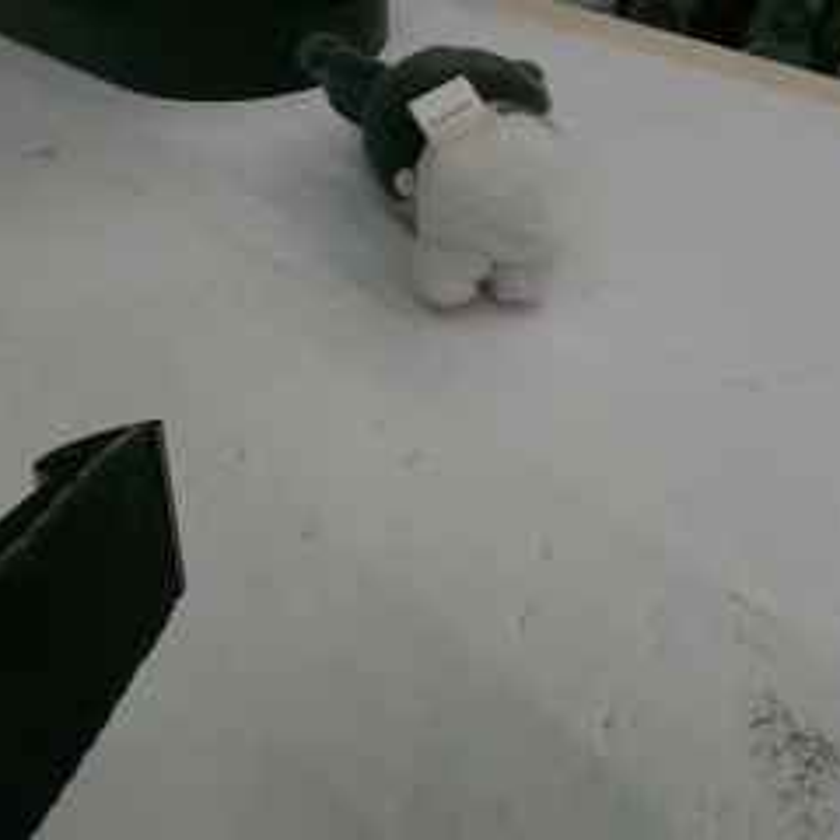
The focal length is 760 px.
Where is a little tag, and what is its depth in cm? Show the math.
Position in the image: (453, 113)
Endpoints: (420, 128), (479, 98)
Size in the image = sqrt((479 - 420)**2 + (128 - 98)**2) = 66 px
Real size ~ 1.8 cm
Depth = focal length * real size / size in the image = 760 * 1.8 / 66 = 20.7 cm
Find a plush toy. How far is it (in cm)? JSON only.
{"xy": [477, 183], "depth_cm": 20.6}
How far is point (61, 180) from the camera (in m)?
0.293
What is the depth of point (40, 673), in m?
0.066
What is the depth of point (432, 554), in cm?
18.0
